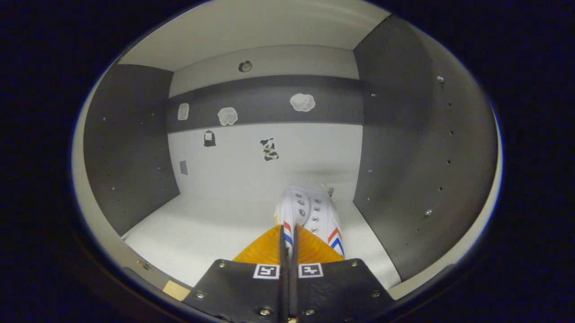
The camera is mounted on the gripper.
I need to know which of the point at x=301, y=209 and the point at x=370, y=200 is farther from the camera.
the point at x=370, y=200
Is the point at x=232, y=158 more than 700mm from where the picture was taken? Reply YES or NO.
NO
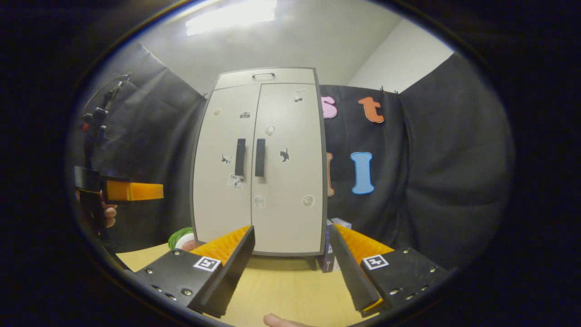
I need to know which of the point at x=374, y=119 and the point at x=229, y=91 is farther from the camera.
the point at x=374, y=119
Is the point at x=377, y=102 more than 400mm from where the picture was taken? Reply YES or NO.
YES
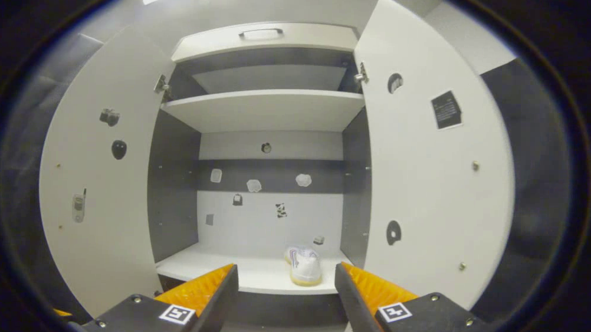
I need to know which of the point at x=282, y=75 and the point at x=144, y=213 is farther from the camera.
the point at x=282, y=75
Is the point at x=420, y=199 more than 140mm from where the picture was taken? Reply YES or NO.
YES
